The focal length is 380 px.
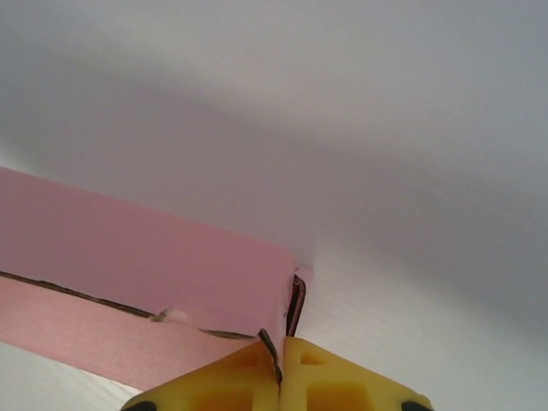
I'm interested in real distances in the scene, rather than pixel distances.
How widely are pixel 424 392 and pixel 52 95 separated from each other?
258mm

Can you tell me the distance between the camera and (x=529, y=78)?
193 millimetres

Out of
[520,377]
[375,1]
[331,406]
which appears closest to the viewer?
[331,406]

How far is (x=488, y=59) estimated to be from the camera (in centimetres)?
19.6

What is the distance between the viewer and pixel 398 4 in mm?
205

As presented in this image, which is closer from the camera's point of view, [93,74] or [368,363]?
[368,363]

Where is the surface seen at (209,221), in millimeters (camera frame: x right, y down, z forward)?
(-34, 9, 202)

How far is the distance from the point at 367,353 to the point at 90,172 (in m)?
0.18

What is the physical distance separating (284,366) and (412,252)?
13.1cm

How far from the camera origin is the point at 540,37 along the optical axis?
0.20 meters

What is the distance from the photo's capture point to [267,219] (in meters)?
0.20

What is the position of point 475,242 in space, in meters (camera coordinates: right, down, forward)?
(0.100, 0.019, 0.186)

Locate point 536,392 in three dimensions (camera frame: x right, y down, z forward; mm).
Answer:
(123, 88, 175)

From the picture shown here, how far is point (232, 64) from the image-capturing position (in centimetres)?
21.2

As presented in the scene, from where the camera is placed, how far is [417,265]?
0.19m

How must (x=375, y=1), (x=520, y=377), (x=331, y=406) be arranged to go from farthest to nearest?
(x=375, y=1) > (x=520, y=377) > (x=331, y=406)

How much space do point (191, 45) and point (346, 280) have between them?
0.15 metres

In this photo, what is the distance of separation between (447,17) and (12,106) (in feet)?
0.82

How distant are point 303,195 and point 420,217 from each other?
60mm

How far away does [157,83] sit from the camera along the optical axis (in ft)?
0.71

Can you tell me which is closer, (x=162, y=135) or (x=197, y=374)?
(x=197, y=374)

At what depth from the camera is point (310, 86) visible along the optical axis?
205 millimetres

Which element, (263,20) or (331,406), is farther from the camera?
(263,20)
